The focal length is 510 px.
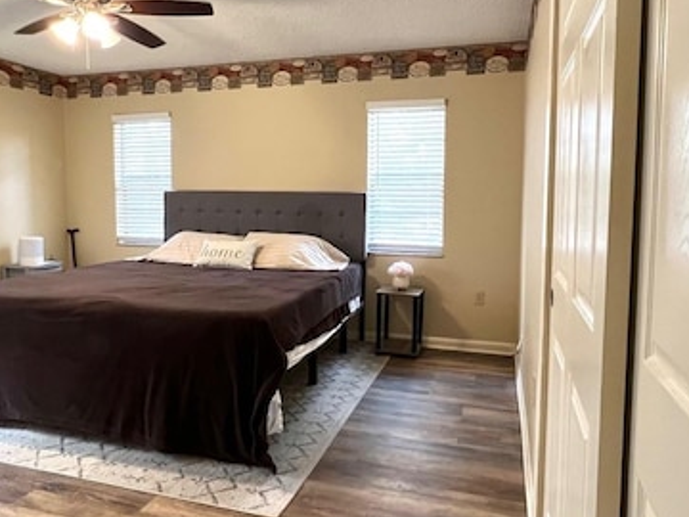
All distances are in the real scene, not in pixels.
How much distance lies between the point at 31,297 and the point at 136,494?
1.16m

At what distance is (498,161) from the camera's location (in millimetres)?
4010

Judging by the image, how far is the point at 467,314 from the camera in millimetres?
4229

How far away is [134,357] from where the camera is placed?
2485 millimetres

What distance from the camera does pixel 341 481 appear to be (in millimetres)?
2346

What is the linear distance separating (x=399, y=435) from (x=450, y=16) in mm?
2643

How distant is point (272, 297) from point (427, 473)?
117 cm

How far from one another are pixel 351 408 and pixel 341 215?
179 centimetres

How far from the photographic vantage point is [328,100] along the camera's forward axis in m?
4.37

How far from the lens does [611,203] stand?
0.84 meters

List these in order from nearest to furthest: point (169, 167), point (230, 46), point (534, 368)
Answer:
point (534, 368), point (230, 46), point (169, 167)

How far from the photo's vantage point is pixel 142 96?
4.98 metres

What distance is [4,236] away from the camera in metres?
4.82

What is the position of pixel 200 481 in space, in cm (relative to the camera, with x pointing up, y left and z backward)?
(-99, 64, -237)

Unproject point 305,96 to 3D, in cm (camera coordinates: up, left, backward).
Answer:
(143, 33, -443)

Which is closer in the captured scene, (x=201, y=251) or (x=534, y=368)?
(x=534, y=368)

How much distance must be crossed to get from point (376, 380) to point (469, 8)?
254cm

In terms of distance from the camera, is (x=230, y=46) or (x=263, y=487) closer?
(x=263, y=487)

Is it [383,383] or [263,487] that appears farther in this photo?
[383,383]

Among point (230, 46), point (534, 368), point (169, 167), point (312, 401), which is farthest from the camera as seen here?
point (169, 167)

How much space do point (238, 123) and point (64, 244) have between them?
234 centimetres

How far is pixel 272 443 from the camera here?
8.80ft

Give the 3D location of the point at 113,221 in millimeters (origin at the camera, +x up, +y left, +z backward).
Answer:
(396, 2331, -5285)
